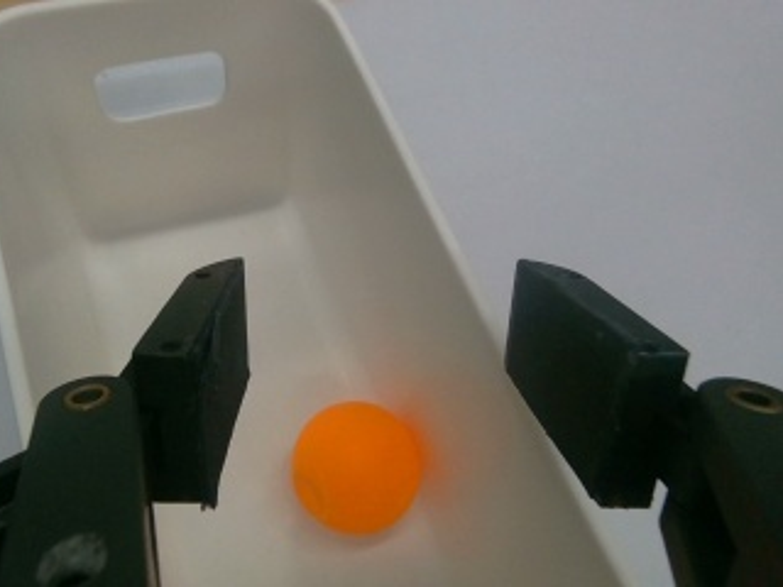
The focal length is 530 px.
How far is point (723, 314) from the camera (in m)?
0.241
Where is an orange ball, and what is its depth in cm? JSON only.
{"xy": [358, 468], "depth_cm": 17.5}
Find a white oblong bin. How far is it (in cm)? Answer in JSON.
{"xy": [174, 209], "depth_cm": 21.3}
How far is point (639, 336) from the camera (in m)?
0.068
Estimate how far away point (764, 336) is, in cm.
23.8
